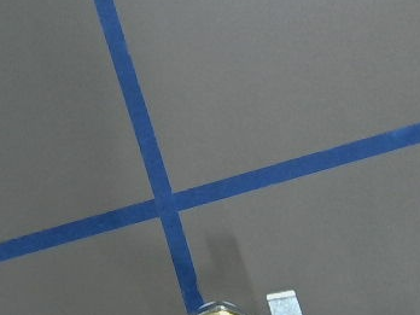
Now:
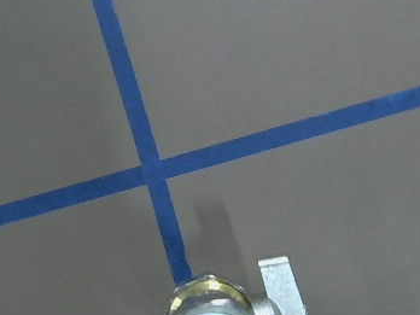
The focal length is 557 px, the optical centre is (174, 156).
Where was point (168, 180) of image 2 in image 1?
[180, 212]
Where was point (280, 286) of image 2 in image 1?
out of view
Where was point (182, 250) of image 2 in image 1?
[194, 280]
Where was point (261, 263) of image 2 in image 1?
[269, 297]
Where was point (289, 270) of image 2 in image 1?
[296, 304]
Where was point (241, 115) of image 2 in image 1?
[250, 150]
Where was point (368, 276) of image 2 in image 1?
[375, 306]
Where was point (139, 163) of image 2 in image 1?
[152, 196]
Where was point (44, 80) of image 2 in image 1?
[62, 117]
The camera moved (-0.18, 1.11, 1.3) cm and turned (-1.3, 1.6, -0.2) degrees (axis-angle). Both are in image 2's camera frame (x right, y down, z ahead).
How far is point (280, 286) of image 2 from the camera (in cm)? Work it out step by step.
In image 1: out of view, so can't triangulate
Depth ≈ 28.0 cm
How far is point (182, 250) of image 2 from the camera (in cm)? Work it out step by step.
In image 1: (194, 280)
Lens distortion: small
Without the rotation = (194, 280) rotated by (1.3, -1.6, 0.2) degrees = (178, 267)
Shift in y = 267 − 250 = 17 px
Pixels from centre = 267 − 156 = 111 px
Depth = (focal length × move down − pixels from centre × move ahead) / shift = (557 × 1.11 − 111 × 1.3) / 17 = (618.27 − 144.3) / 17 = 473.97 / 17 = 27.9 cm
